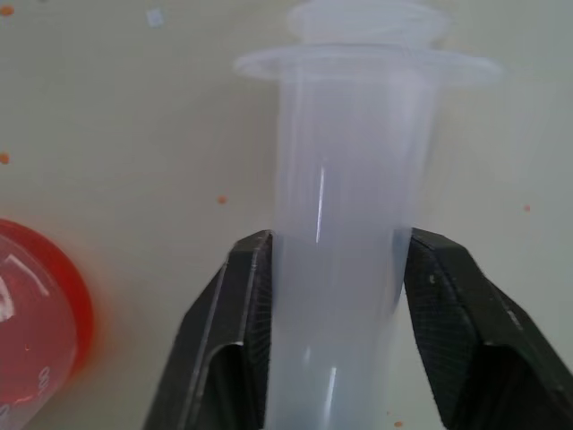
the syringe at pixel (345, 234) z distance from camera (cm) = 8.3
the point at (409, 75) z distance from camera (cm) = 7.5
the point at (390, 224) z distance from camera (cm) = 8.4
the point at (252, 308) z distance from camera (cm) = 6.5
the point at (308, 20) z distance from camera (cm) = 9.0
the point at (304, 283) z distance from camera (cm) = 8.8
